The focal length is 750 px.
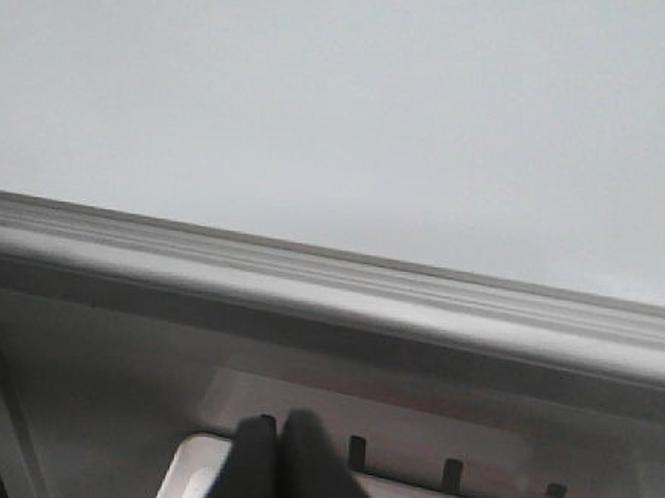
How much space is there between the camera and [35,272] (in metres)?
0.248

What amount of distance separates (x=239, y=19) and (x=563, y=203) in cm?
11.3

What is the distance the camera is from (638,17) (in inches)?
8.57

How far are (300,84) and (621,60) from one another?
92mm

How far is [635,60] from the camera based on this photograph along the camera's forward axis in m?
0.217

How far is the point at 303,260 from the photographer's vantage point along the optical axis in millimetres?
228

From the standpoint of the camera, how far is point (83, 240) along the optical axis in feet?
0.783

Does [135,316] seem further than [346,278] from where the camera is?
Yes

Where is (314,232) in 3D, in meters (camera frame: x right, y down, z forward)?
(-0.006, -0.005, 0.228)

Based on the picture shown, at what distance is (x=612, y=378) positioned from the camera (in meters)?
0.224

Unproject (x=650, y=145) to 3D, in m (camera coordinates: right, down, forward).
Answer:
(0.088, -0.028, 0.215)

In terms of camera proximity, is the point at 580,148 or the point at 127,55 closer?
the point at 580,148

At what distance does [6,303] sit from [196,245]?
0.090m

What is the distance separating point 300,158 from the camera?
23.1 cm

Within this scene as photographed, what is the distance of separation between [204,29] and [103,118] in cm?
4.4

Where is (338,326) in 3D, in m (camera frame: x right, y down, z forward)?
(0.002, 0.024, 0.228)

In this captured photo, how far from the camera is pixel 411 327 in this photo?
0.216 meters

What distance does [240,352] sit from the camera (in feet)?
0.836

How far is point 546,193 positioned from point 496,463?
0.132 m

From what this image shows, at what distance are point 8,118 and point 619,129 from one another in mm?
192
